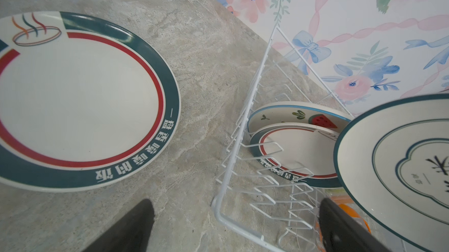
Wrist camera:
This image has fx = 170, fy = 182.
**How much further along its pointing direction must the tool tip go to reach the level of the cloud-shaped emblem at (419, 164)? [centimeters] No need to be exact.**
Looks like 7 cm.

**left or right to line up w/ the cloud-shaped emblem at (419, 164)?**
Right, no doubt.

